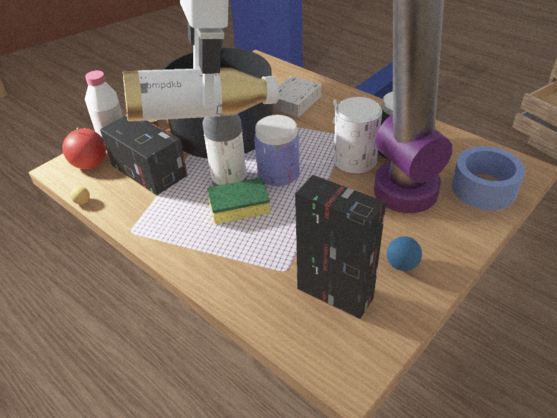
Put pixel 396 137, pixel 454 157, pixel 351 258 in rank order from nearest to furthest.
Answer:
pixel 351 258, pixel 396 137, pixel 454 157

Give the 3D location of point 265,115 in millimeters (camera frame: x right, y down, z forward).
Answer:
(-23, -167, 951)

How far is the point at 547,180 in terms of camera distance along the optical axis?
34.54 inches

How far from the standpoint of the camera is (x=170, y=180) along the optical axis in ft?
2.93

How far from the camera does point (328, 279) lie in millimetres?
678

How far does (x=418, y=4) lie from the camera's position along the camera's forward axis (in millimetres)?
613

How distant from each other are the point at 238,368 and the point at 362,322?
108.7 cm

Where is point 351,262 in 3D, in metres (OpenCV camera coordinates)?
(0.087, 0.064, 0.631)

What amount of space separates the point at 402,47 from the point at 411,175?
0.630ft

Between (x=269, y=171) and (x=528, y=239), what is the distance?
153.4cm

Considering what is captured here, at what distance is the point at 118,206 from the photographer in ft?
2.86

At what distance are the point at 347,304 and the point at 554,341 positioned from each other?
133.5 cm

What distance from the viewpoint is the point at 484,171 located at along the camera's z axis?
0.89 metres

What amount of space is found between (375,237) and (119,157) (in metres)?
0.50

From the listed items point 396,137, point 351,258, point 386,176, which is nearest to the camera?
point 351,258

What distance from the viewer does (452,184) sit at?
0.87m

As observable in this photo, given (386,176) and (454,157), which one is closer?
(386,176)

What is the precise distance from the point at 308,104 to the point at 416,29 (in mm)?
433

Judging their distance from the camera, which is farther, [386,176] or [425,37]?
[386,176]

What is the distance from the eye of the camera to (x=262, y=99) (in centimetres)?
59.1

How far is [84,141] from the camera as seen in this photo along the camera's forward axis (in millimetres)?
904

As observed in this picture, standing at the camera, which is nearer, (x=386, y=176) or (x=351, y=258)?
(x=351, y=258)

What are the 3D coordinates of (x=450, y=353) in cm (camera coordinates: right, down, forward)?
(54.5, 45.9, 169.8)
